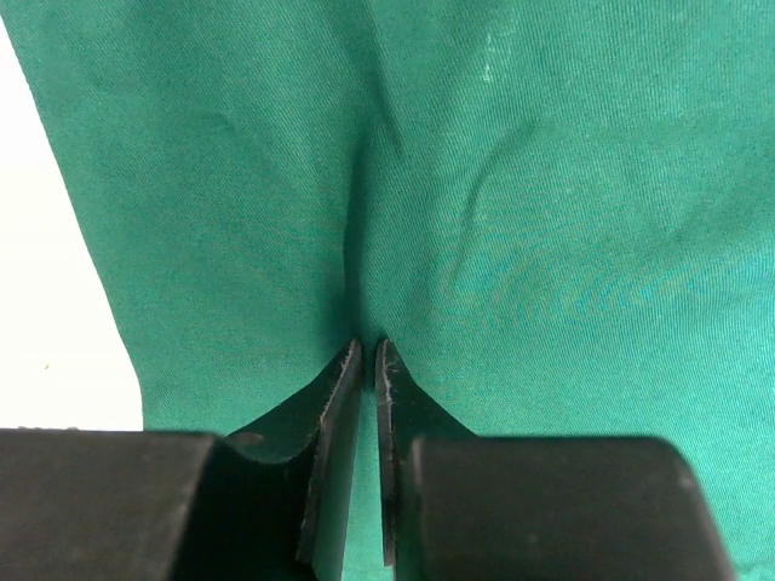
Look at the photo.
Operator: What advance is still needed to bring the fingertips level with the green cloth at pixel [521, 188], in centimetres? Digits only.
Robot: 1.7
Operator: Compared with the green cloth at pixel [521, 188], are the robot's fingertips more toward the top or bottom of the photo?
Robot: bottom
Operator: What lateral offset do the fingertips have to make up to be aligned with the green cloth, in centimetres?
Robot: right by 4.0
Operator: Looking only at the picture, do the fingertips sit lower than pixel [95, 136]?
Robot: yes
